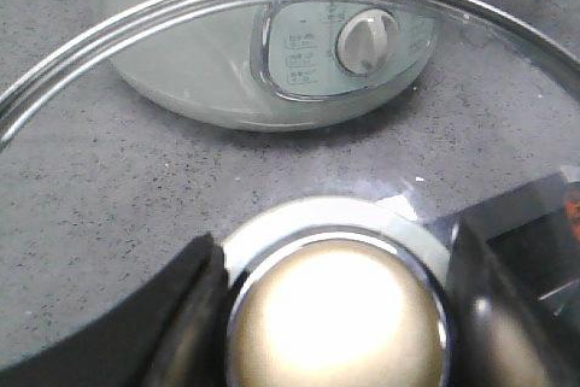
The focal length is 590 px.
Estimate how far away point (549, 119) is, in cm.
43.7
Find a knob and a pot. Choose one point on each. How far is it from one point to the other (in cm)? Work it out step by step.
Knob: pixel (368, 39), depth: about 32.9 cm
Pot: pixel (306, 63), depth: about 33.3 cm
Offset in the image plane: about 3.7 cm
Depth offset = 33.3 - 32.9 = 0.4 cm
Distance = sqrt(offset in the image plane^2 + depth offset^2) = sqrt(3.7^2 + 0.4^2) = 3.7 cm
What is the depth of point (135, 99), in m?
0.417
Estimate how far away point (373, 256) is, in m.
0.113
